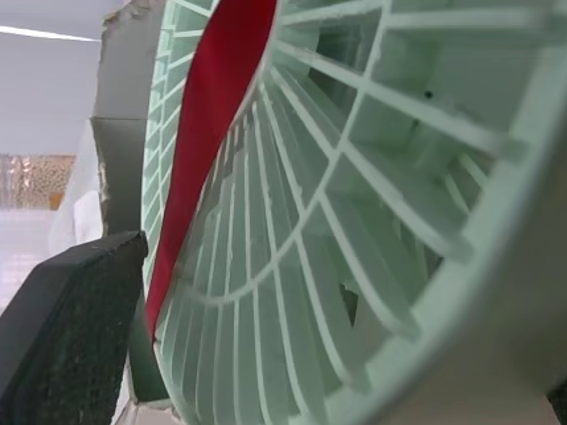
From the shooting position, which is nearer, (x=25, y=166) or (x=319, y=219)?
(x=319, y=219)

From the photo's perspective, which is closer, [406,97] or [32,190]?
[406,97]

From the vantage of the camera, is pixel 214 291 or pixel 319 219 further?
pixel 214 291

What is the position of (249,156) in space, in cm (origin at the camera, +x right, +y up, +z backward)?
(-0.6, 1.0, -8.9)

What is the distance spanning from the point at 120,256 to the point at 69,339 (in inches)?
0.84

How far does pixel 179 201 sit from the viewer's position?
11.3 centimetres

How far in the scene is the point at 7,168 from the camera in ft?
1.664

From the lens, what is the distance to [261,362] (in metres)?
0.070

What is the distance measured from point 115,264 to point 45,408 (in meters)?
0.027

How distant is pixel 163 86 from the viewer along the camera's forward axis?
0.149m

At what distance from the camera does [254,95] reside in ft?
0.294

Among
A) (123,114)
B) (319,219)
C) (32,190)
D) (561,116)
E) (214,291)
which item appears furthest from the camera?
(32,190)

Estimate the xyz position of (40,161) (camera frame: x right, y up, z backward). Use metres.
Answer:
(-0.239, 0.050, -0.518)

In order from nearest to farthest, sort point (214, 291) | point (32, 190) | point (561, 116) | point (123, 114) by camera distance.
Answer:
point (561, 116) → point (214, 291) → point (123, 114) → point (32, 190)

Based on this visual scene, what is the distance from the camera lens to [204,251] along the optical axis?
99mm

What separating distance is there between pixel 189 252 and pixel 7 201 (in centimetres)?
46.7

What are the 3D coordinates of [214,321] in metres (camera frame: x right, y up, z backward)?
(-0.011, -0.018, -0.086)

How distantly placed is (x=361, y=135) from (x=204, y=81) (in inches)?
2.47

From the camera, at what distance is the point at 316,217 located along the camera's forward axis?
64 mm

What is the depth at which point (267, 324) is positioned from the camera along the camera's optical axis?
0.069 meters

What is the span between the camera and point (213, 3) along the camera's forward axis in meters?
0.131

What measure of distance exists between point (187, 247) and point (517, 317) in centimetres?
7.2
